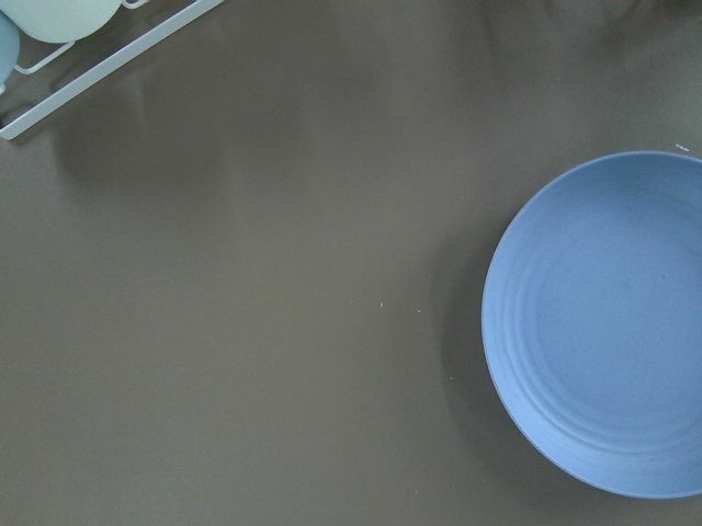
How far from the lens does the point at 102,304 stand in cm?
36.3

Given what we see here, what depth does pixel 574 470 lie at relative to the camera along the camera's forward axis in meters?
0.33

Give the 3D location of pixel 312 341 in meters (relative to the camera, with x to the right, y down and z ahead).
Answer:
(-0.028, 0.053, 0.360)

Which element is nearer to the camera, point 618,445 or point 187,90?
point 618,445

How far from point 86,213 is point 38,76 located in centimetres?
10.8

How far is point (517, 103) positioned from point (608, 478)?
0.868ft

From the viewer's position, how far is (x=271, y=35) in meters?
0.38

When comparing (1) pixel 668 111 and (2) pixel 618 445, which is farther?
(1) pixel 668 111

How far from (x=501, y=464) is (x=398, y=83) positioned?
281 mm

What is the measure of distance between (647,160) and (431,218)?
147mm

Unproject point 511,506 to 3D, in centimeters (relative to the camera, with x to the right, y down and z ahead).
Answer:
(11.1, 16.8, 35.4)

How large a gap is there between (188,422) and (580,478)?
10.39 inches

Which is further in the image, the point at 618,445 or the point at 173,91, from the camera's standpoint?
the point at 173,91

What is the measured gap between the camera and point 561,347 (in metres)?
0.36

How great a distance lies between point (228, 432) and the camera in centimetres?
35.6

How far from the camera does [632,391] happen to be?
1.159ft

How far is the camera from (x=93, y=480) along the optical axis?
13.96 inches

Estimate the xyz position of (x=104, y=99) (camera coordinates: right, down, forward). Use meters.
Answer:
(-0.180, -0.122, 0.372)

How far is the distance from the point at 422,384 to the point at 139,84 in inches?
11.73

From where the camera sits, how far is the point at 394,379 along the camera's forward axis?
0.36 metres

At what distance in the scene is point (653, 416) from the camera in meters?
0.35
